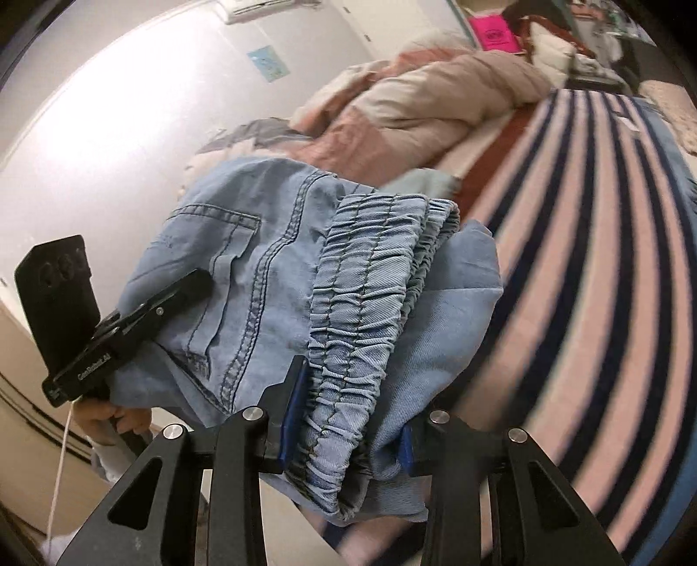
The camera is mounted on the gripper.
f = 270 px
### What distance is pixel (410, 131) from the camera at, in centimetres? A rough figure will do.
53 cm

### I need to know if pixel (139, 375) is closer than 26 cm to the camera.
yes

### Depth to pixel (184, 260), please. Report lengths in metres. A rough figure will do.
0.15 m

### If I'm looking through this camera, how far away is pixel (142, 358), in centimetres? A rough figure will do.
14 cm

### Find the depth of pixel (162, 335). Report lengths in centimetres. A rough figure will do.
14 cm

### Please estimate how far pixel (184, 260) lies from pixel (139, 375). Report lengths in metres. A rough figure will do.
0.09 m

